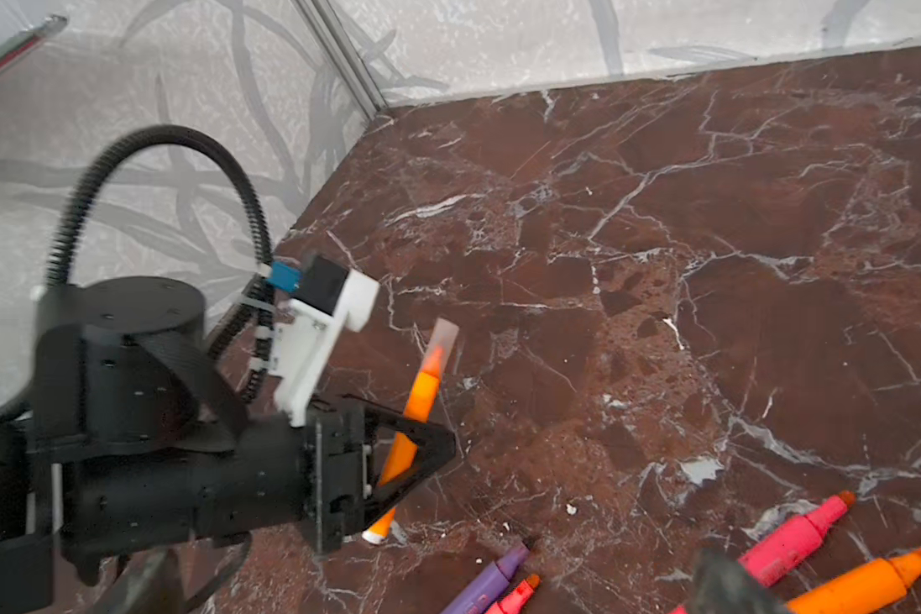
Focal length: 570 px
The correct sideways move for the gripper to line up with the purple marker pen at <485, 590> is to the right.
In the camera's frame, moving the orange pen at <424, 394> to where the purple marker pen at <485, 590> is takes 4 centimetres to the right, 9 centimetres down and 4 centimetres back.
